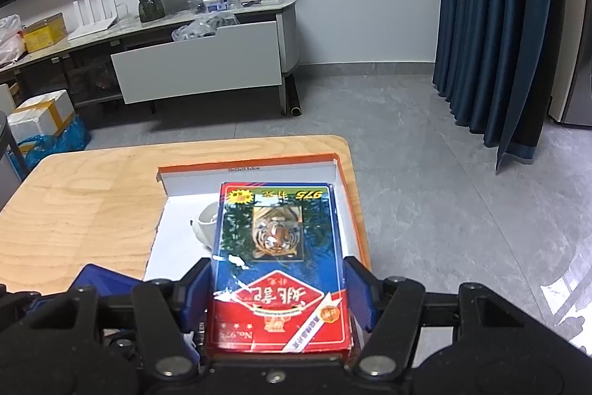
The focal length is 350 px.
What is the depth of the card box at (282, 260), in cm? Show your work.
Real size ≈ 5.3 cm
Edge pixels: (212, 259), (342, 261)
Apparent size = √((342 − 212)² + (261 − 259)²) = 130 px
Depth = focal length × real size / apparent size = 350 × 5.3 / 130 = 14.3 cm
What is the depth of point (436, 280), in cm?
75.2
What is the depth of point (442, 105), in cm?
141.4
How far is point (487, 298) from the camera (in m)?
0.077
